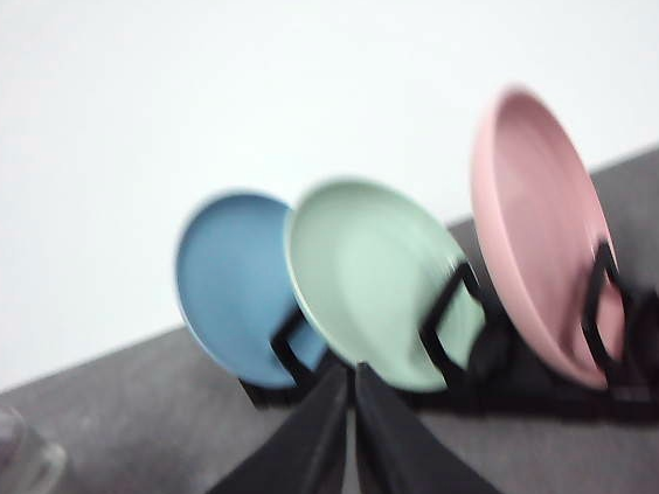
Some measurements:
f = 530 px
The pink dish near x=538, y=235 is how far from the camera (cm)?
=> 38.6 cm
Camera distance of pixel x=505, y=202 (cm)?
=> 36.2 cm
How much distance separates the camera from pixel x=543, y=277 (cm)?
=> 37.2 cm
